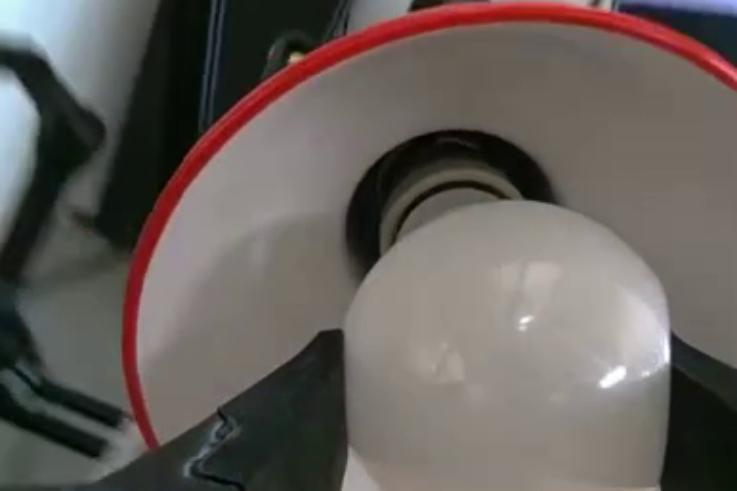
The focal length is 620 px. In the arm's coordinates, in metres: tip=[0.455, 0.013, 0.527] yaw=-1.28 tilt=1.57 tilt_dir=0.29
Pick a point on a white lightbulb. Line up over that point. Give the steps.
White lightbulb: pixel (505, 386)
Where the gripper would land: (500, 356)
Error right in the image: about -0.002 m
Error up in the image: about -0.018 m
Image right, in the arm's axes = (cos(yaw), sin(yaw)) = (cos(-1.28), sin(-1.28)) = (0.287, -0.958)
Image up, in the arm's axes = (-sin(yaw), cos(yaw)) = (0.958, 0.287)
Move = error right * image right + error up * image up = -0.002 * (0.287, -0.958) + (-0.018) * (0.958, 0.287) = (-0.018, -0.003) m
New position = tip + move = (0.455, 0.013) + (-0.018, -0.003) = (0.437, 0.010) m
Distance to move = sqrt((-0.018)^2 + (-0.003)^2) = 0.018 m
Lined up before moving (within 0.02 m)? 0.018 < 0.02, so yes
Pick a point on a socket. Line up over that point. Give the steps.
Socket: pixel (436, 172)
Where the gripper would land: (500, 356)
Error right in the image: about -0.017 m
Error up in the image: about 0.034 m
Image right, in the arm's axes = (cos(yaw), sin(yaw)) = (cos(-1.28), sin(-1.28)) = (0.287, -0.958)
Image up, in the arm's axes = (-sin(yaw), cos(yaw)) = (0.958, 0.287)
Move = error right * image right + error up * image up = -0.017 * (0.287, -0.958) + 0.034 * (0.958, 0.287) = (0.028, 0.026) m
New position = tip + move = (0.455, 0.013) + (0.028, 0.026) = (0.483, 0.039) m
Distance to move = sqrt(0.028^2 + 0.026^2) = 0.038 m
Lined up before moving (within 0.02 m)? 0.038 >= 0.02, so no
